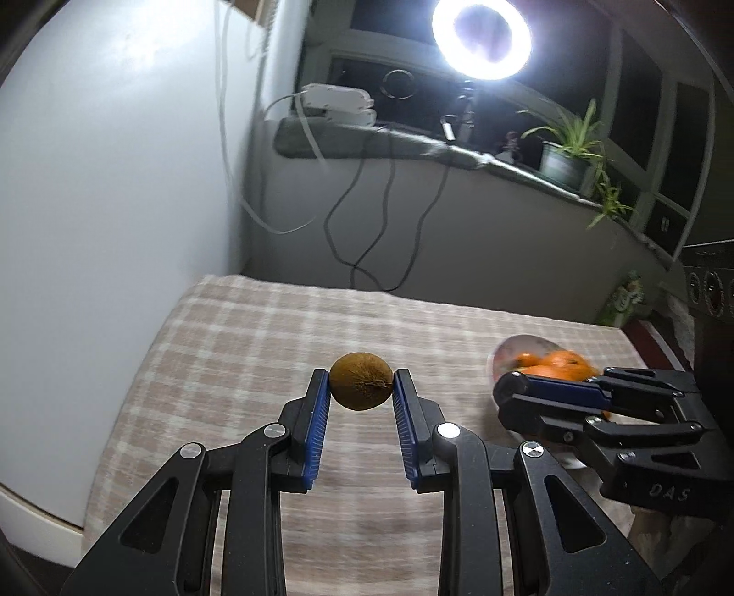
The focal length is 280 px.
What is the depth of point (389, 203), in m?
0.54
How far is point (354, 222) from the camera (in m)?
0.56
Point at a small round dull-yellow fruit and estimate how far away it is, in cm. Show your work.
Position in the image: (360, 379)
Opposite edges: (329, 381), (392, 381)
Span in pixels = 392 - 329 = 63 px
Real span: about 2.5 cm
Distance from the camera = focal length * real span / span in pixels = 280 * 2.5 / 63 = 11.1 cm
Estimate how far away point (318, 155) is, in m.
0.48
